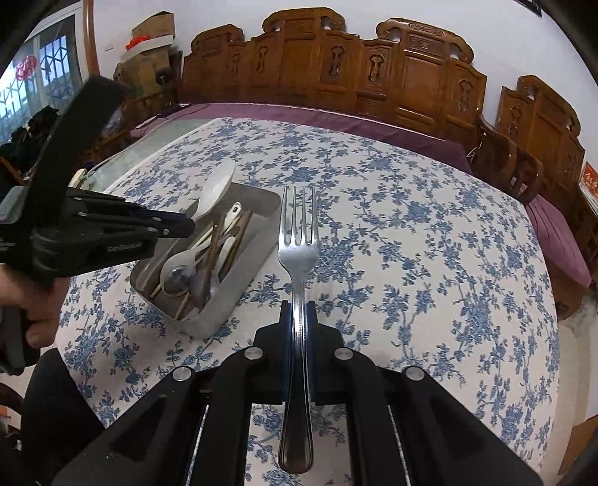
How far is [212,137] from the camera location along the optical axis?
592 millimetres

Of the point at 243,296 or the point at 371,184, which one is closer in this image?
the point at 243,296

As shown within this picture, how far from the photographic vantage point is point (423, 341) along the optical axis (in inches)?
8.88

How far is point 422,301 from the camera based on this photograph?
25.9cm

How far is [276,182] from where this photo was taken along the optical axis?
16.45 inches

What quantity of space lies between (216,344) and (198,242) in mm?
156

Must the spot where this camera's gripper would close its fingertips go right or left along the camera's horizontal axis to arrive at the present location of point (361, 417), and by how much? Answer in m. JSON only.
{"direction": "right", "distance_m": 0.016}

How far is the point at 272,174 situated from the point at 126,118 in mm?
1680

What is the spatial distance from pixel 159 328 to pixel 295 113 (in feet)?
3.785

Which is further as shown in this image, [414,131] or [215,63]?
[215,63]

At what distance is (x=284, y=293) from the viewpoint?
0.890 feet

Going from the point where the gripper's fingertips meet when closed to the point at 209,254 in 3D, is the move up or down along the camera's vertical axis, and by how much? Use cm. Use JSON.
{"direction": "up", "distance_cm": 3.4}

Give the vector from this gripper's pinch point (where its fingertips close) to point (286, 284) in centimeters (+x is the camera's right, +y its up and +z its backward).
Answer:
(-1.5, -0.3, -15.0)

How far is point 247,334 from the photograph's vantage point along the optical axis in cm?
23.8

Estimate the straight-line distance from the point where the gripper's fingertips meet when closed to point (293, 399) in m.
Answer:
0.054

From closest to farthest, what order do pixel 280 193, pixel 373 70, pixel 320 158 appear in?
pixel 280 193 < pixel 320 158 < pixel 373 70

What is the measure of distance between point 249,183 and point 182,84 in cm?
180.1

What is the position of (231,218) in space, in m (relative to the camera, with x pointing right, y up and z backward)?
(-0.101, 0.052, -0.339)

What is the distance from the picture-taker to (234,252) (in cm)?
30.4

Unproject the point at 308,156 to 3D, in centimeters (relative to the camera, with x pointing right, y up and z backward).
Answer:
(2.4, 21.6, -48.7)

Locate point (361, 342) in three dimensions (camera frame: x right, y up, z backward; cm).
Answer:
(7.0, -9.8, -23.1)

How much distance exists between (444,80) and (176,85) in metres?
1.929

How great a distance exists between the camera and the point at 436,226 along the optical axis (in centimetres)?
34.5

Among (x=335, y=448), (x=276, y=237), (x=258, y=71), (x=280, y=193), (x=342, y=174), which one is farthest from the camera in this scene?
(x=258, y=71)

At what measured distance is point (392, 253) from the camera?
309mm

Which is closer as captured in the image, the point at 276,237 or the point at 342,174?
the point at 276,237

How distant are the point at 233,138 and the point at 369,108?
82.8 cm
